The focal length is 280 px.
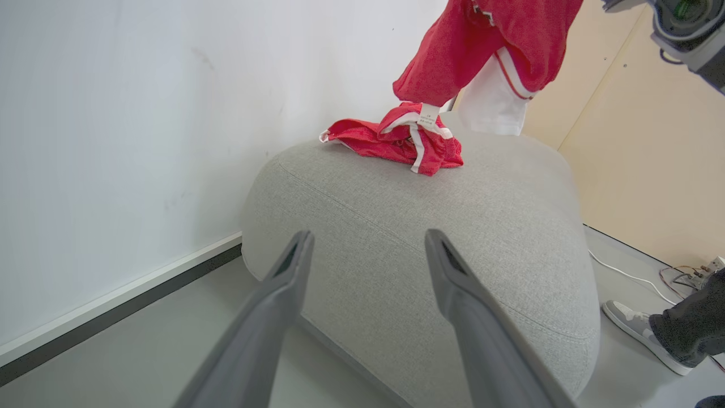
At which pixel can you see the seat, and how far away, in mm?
[478, 219], 392 mm

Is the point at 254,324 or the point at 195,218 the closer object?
the point at 254,324

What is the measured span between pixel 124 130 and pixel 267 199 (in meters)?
0.209

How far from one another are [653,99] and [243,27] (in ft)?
5.375

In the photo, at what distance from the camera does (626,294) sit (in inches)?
42.22

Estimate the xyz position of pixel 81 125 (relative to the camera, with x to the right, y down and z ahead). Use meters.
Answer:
(-0.345, -0.111, 0.321)

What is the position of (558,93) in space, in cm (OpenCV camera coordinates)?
(96.1, -60.5, 133.4)

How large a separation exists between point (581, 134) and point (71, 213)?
183.1 cm

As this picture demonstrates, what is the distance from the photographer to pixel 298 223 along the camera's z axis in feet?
1.341

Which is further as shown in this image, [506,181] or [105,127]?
[506,181]

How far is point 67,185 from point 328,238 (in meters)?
0.344

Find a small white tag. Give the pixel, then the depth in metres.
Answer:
(429, 117), 0.387 metres

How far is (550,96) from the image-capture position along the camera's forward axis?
1354 mm

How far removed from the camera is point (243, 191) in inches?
23.75

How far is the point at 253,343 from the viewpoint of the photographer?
64mm

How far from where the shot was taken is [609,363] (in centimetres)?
74.7

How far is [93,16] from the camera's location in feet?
0.923

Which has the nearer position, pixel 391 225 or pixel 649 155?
pixel 391 225

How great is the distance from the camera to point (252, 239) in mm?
480

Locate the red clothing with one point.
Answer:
[487,45]
